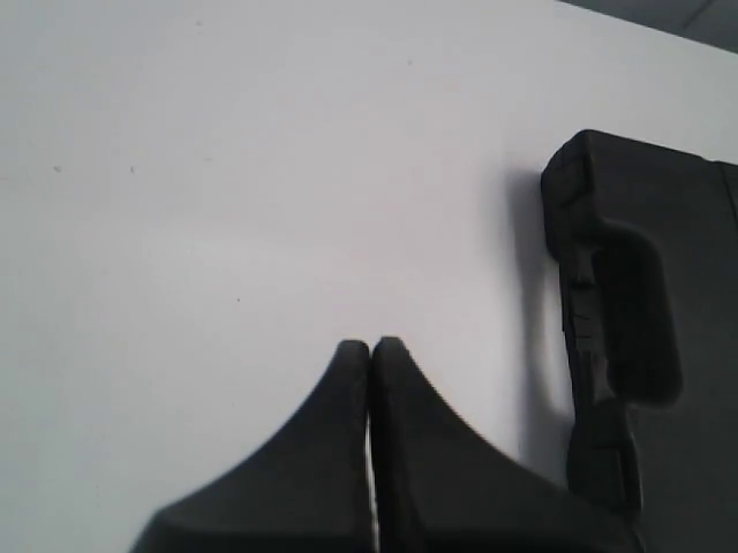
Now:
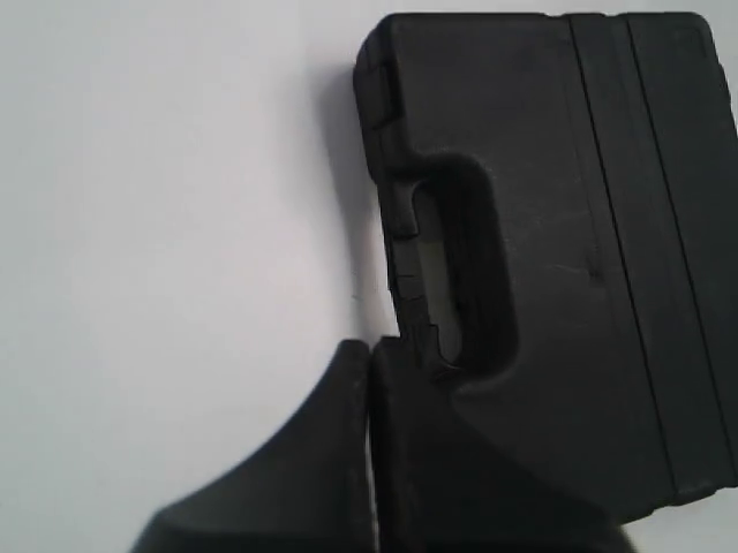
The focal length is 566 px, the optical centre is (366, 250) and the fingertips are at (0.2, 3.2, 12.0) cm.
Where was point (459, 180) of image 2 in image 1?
[632, 252]
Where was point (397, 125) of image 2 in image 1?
[587, 198]
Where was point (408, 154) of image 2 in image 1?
[595, 221]
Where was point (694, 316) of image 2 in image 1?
out of view
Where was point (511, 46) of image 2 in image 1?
[676, 171]
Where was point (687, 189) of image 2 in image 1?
out of view
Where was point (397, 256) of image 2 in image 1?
[575, 301]
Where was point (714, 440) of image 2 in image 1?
out of view
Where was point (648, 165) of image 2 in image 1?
out of view
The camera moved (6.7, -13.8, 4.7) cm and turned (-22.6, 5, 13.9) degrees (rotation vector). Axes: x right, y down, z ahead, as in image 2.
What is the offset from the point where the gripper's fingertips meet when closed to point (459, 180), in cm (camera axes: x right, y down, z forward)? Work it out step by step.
Match in image 1: (632, 252)
Lens distortion: small
Without the rotation = (632, 252) rotated by (22.6, -5, -13.9) degrees = (562, -42)
Parallax in y = -42 - 180 = -222 px
Pixels from centre = -42 - 250 = -292 px
Depth = (focal length · move down - pixels from centre · move ahead) / parallax = (566 · (-13.8) - (-292) · 4.7) / (-222) = (-7810.8 - (-1372.4)) / (-222) = -6438.4 / (-222) = 29.0 cm
Right of the camera = (x - centre x) · depth / focal length = (459 - 366) · 29.0 / 566 = 4.8 cm
Down from the camera = (y - centre y) · depth / focal length = (180 - 250) · 29.0 / 566 = -3.6 cm
From the fingertips = (right, down, depth) - fingertips = (4.8, -3.6, 29.0) - (0.2, 3.2, 12.0) = (4.6, -6.8, 17.0) cm
Would the fingertips close on that exact spot? no
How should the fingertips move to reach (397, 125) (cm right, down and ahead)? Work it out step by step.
Match in image 1: (587, 198)
Lens distortion: small
Without the rotation = (587, 198) rotated by (22.6, -5, -13.9) degrees = (509, -96)
Parallax in y = -96 - 125 = -221 px
Pixels from centre = -96 - 250 = -346 px
Depth = (focal length · move down - pixels from centre · move ahead) / parallax = (566 · (-13.8) - (-346) · 4.7) / (-221) = (-7810.8 - (-1626.2)) / (-221) = -6184.6 / (-221) = 28.0 cm
Right of the camera = (x - centre x) · depth / focal length = (397 - 366) · 28.0 / 566 = 1.5 cm
Down from the camera = (y - centre y) · depth / focal length = (125 - 250) · 28.0 / 566 = -6.2 cm
From the fingertips = (right, down, depth) - fingertips = (1.5, -6.2, 28.0) - (0.2, 3.2, 12.0) = (1.3, -9.4, 16.0) cm
Would the fingertips close on that exact spot? no
